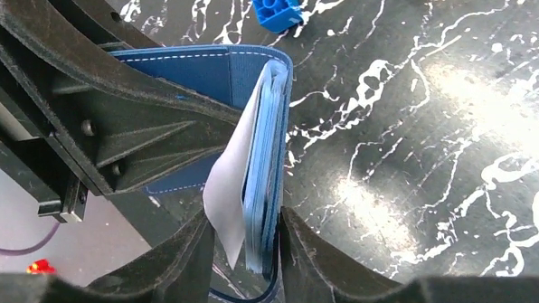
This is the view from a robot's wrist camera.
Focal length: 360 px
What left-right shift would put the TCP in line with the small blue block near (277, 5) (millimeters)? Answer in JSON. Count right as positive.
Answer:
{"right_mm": 25}
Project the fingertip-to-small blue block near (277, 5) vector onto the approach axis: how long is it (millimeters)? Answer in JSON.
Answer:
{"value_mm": 236}
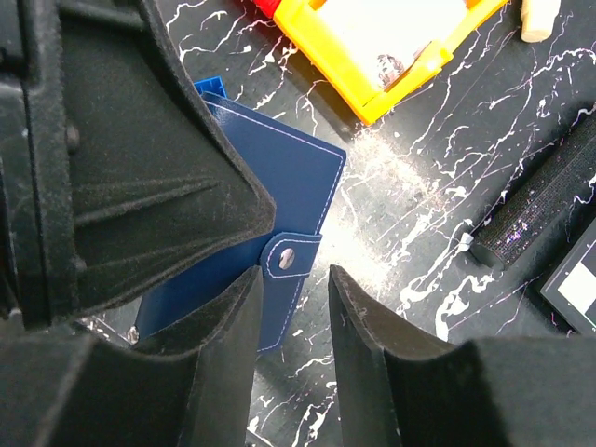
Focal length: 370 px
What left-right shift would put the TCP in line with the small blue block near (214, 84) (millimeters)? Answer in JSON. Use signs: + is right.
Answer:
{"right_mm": -63}
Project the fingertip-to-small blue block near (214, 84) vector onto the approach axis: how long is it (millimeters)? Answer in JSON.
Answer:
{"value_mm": 181}
